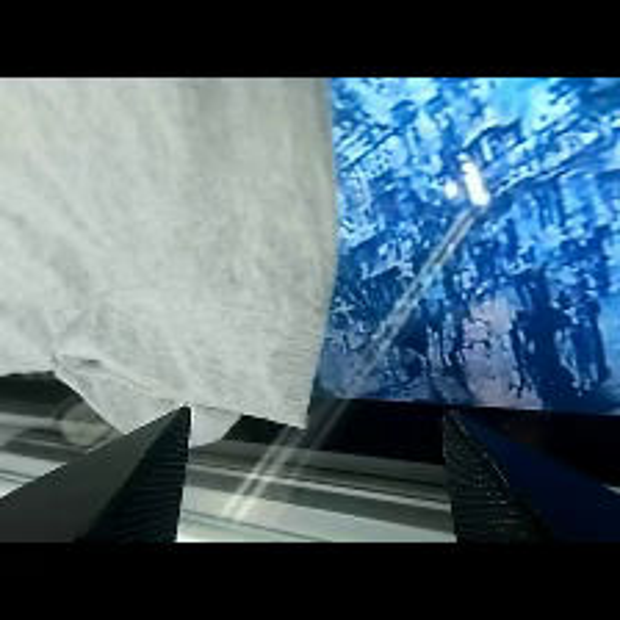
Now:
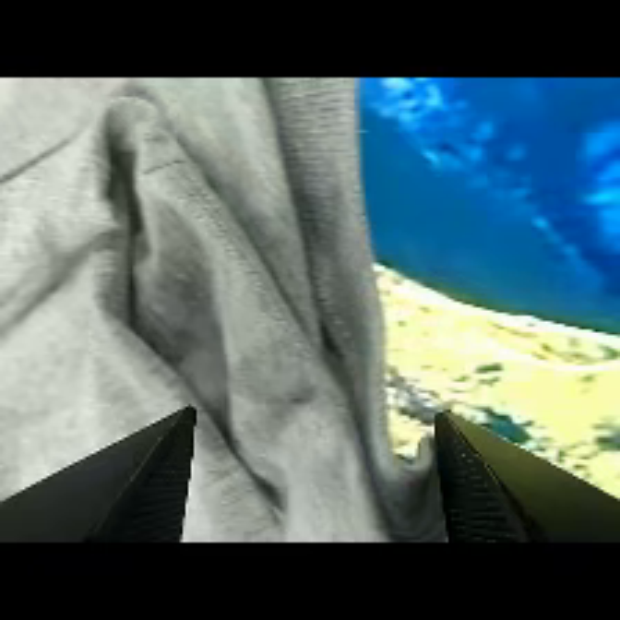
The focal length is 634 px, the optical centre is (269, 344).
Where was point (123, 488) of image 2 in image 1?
on the gripper
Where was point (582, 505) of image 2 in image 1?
on the gripper
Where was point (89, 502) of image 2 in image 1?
on the gripper
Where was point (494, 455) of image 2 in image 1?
on the gripper
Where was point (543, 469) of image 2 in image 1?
on the gripper
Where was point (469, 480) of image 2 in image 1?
on the gripper
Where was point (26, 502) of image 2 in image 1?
on the gripper
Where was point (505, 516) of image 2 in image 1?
on the gripper
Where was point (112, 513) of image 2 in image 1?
on the gripper
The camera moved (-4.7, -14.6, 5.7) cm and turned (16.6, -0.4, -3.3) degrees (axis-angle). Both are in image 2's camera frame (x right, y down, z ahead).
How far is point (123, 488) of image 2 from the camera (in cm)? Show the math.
Match in image 1: it moves with the camera, so can't triangulate
Depth ≈ 13.0 cm
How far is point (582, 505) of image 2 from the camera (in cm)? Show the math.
Match in image 1: it moves with the camera, so can't triangulate
Depth ≈ 11.5 cm
